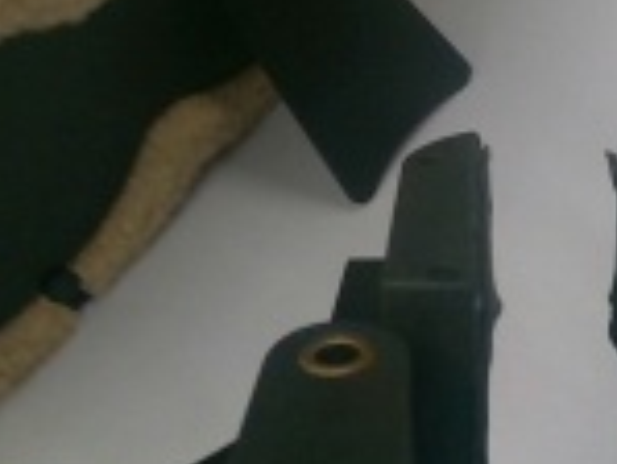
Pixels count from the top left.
The 3D distance between the spot at (532, 184) and the spot at (175, 97) comes to 9.0 centimetres.
The spot at (155, 292) and the spot at (428, 225) sit about 16.9 centimetres from each other.
In camera coordinates, the spot at (428, 225) has a depth of 8.5 centimetres.
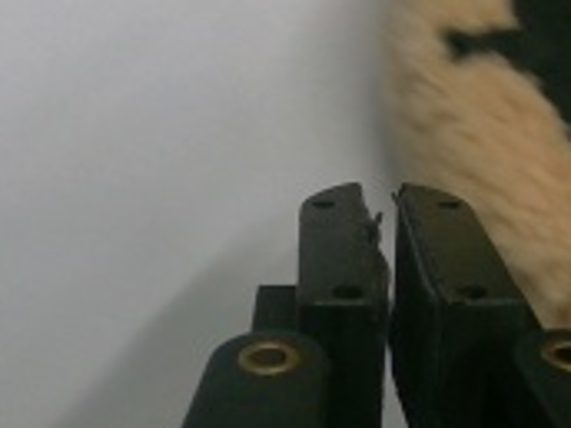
The 3D distance between the spot at (54, 68) and the spot at (542, 416) comes to 10.9 centimetres.
The spot at (197, 24) and the spot at (409, 48) sit about 4.2 centimetres from each other.
In camera coordinates, the spot at (409, 127) has a depth of 13.7 centimetres.
